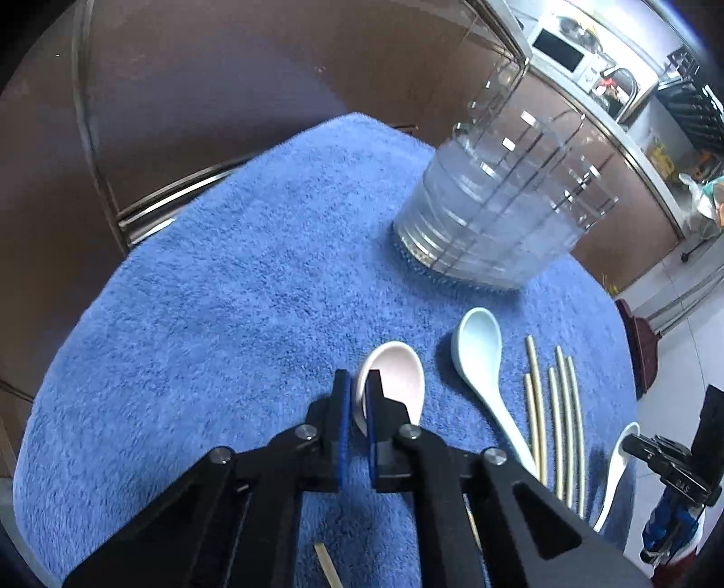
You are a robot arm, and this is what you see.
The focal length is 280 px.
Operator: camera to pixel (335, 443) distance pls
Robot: roughly 73 mm
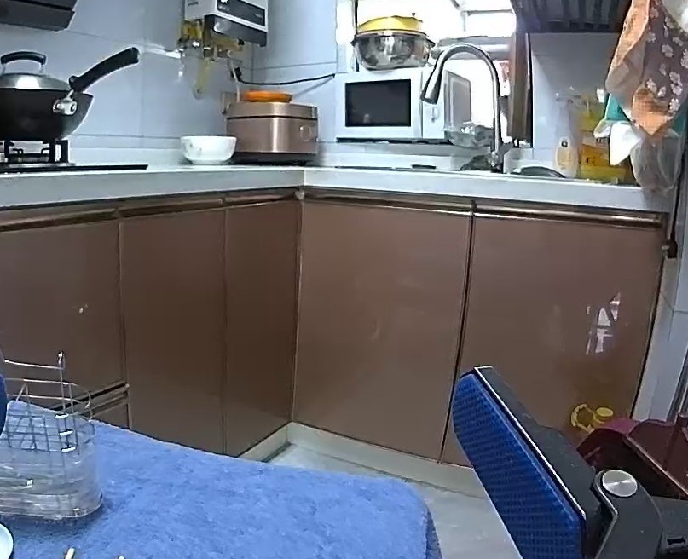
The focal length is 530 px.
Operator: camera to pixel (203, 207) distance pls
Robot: roughly 1004 mm
